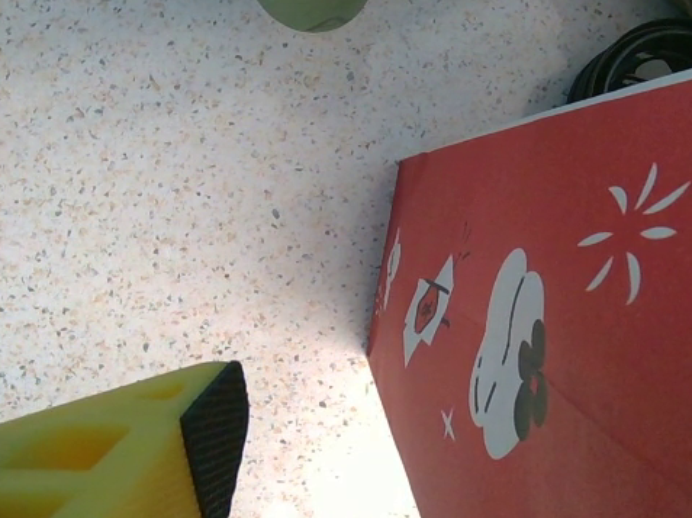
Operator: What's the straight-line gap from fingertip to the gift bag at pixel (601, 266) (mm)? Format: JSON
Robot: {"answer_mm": 39}
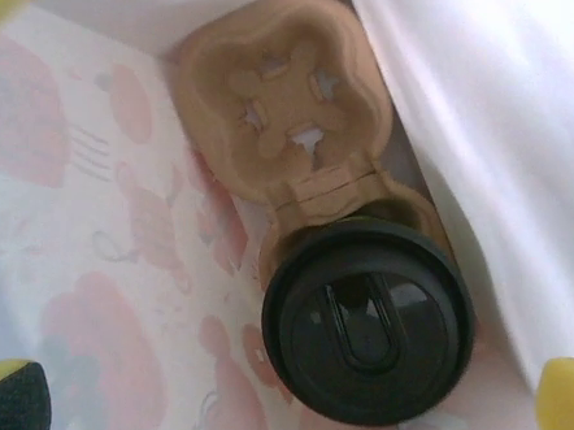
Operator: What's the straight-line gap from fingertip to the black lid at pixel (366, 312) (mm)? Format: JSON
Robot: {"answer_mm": 116}
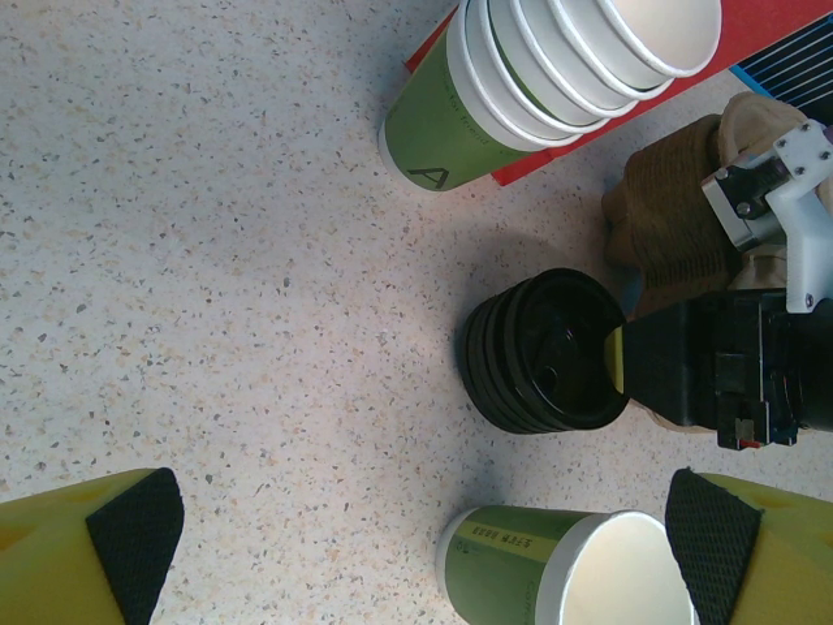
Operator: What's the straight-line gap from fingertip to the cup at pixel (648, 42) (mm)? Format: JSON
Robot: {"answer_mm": 176}
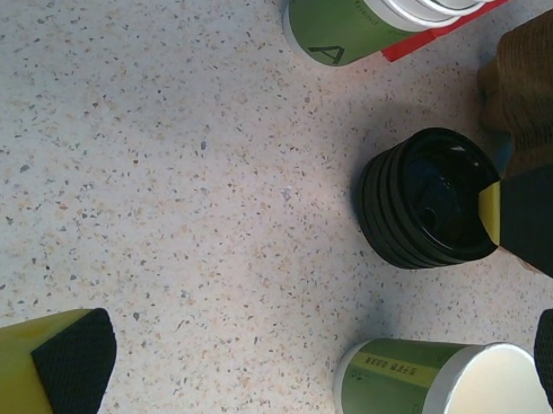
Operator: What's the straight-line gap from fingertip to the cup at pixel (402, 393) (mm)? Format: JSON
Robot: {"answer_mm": 164}
